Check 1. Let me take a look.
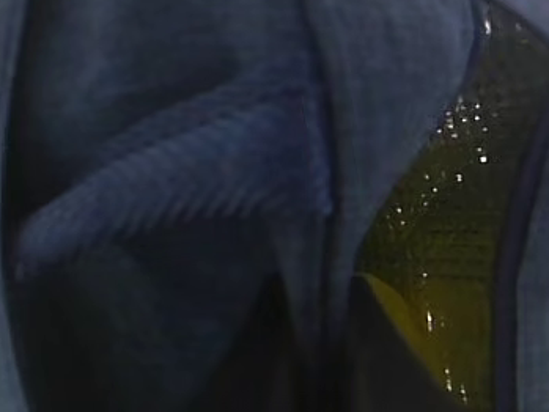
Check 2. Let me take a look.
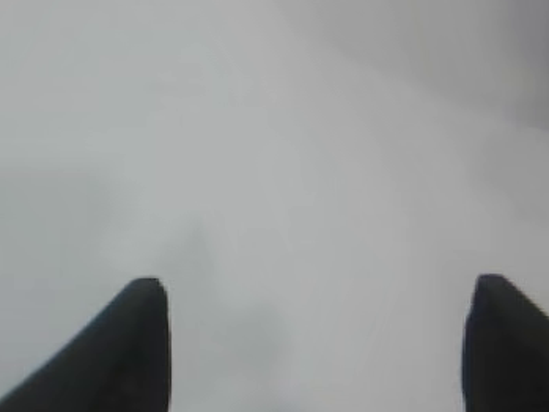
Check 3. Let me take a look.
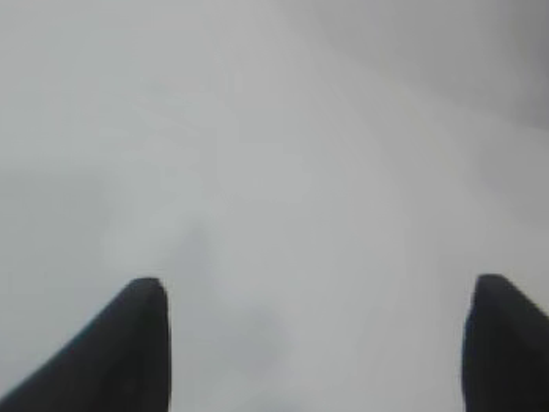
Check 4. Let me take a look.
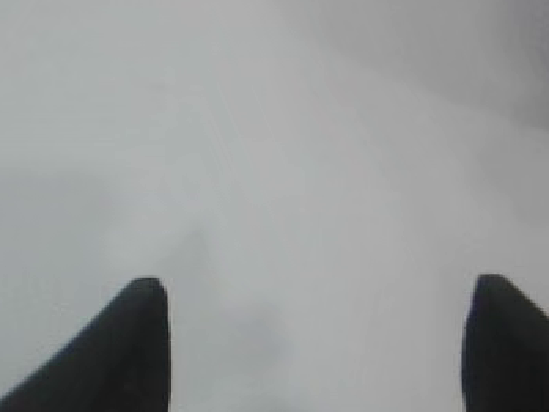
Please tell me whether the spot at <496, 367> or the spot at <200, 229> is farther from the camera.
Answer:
spot at <200, 229>
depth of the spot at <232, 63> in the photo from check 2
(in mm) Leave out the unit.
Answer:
499
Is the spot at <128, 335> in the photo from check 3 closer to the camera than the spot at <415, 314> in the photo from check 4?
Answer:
Yes.
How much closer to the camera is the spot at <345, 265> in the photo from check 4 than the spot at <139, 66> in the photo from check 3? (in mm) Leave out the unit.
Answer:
88
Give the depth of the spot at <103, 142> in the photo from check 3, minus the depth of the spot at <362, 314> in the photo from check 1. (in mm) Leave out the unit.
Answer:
373
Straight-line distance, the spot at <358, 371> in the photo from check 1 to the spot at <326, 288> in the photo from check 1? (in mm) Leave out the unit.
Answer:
16
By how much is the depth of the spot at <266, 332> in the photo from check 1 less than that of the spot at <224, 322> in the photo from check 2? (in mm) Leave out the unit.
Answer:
308
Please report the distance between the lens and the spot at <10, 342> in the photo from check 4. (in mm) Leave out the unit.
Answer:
415
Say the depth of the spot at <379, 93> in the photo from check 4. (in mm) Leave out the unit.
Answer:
474
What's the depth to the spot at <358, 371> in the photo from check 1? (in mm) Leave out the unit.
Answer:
90
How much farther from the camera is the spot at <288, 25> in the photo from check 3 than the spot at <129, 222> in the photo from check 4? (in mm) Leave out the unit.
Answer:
67
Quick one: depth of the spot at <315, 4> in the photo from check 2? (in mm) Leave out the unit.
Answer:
521
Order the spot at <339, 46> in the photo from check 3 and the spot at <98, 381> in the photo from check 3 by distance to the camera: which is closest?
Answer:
spot at <98, 381> in the photo from check 3
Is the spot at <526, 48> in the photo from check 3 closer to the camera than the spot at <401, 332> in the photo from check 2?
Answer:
No.
